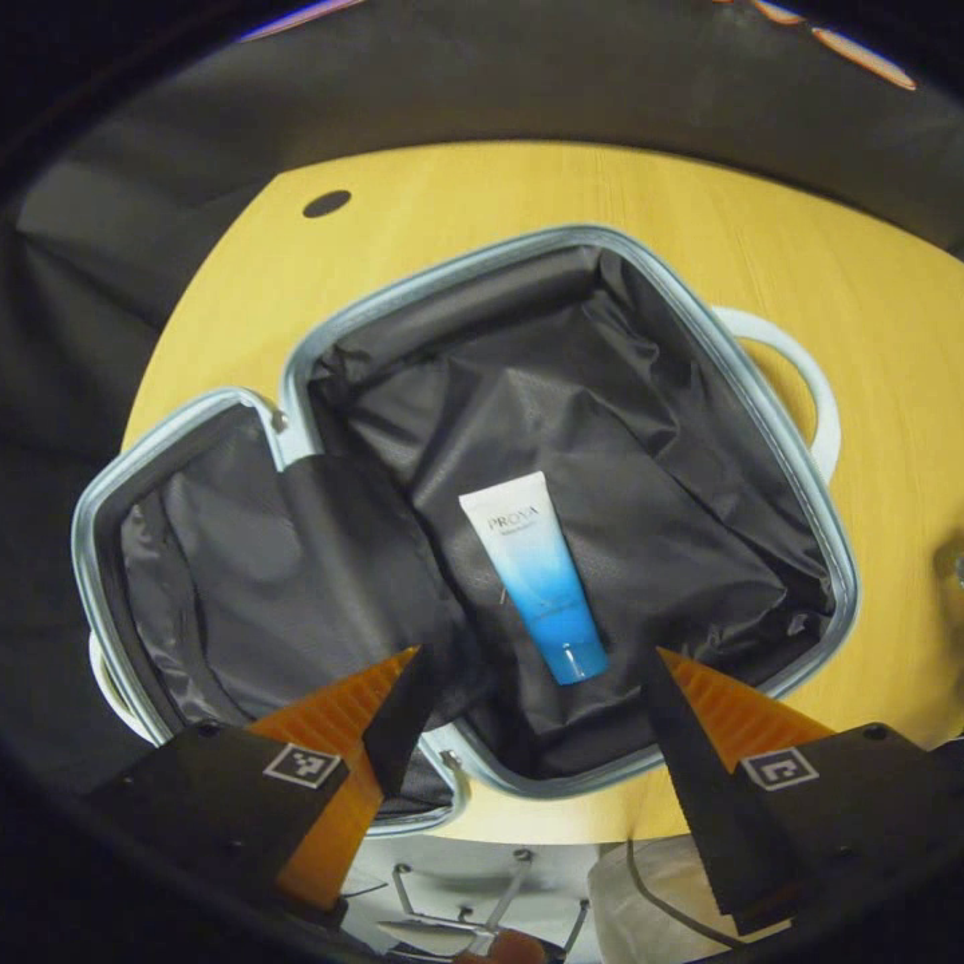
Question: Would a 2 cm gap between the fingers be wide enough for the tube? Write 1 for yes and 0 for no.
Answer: 0

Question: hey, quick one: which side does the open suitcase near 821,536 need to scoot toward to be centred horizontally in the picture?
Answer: left

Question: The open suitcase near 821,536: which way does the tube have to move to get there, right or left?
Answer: right

